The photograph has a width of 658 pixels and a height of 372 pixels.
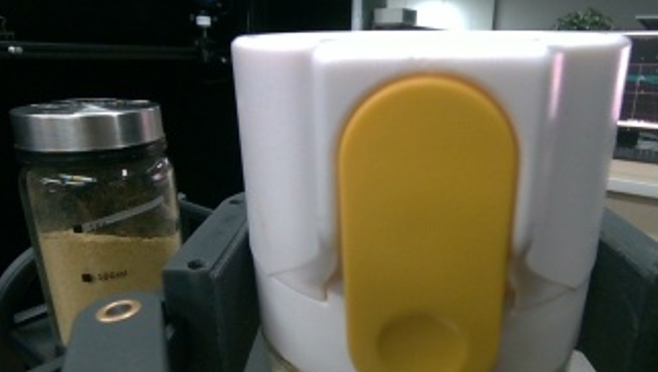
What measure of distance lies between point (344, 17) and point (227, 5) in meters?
0.333

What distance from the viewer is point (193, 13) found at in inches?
50.54

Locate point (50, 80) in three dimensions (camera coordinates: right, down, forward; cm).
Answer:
(-63.6, -24.2, 106.9)

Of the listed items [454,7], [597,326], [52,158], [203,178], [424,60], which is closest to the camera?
[424,60]

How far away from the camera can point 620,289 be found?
0.070 meters

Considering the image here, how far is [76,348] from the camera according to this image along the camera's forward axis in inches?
2.42

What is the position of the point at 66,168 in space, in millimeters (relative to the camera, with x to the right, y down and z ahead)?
(-92, -6, 164)

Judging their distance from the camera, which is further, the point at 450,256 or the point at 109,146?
the point at 109,146

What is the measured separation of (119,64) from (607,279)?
128.7cm

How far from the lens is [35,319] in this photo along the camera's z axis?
0.230m

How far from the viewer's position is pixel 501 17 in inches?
160.05

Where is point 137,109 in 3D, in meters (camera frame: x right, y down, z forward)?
(-0.073, -0.029, 0.176)

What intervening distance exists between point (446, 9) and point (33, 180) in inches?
175.47

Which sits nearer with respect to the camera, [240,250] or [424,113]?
[424,113]

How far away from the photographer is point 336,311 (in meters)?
0.063

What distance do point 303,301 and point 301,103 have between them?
0.096ft

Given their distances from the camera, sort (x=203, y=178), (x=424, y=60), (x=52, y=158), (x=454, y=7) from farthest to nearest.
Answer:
(x=454, y=7), (x=203, y=178), (x=52, y=158), (x=424, y=60)

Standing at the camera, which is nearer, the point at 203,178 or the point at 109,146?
the point at 109,146

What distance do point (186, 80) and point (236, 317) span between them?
52.58 inches

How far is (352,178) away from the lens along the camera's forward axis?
0.176ft

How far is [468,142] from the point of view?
0.164 feet

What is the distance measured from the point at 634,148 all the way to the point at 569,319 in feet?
5.287

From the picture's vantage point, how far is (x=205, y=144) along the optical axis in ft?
4.564
